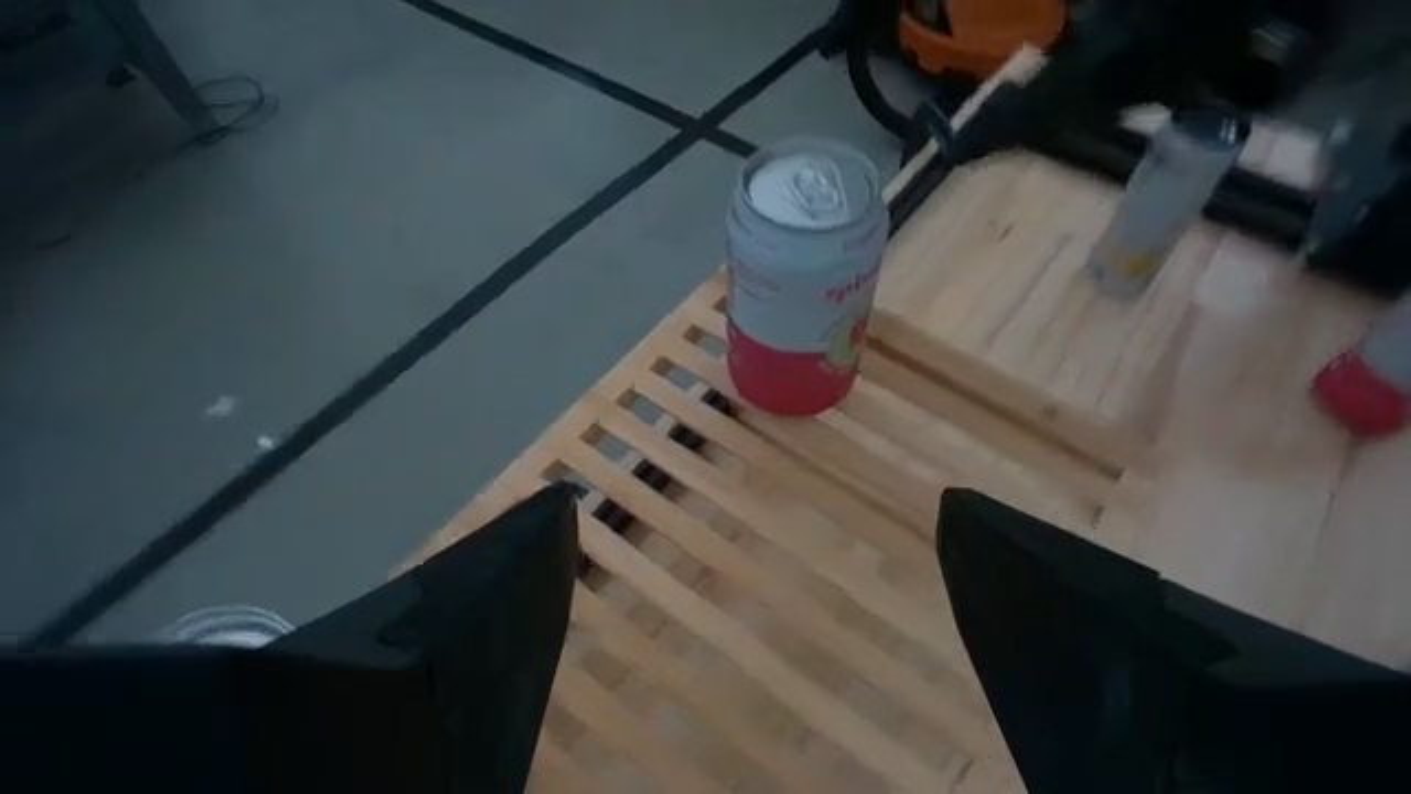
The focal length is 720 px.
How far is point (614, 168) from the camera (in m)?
2.105
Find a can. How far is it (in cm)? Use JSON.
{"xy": [805, 221], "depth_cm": 27.2}
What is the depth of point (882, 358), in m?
0.382
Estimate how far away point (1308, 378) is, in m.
0.569
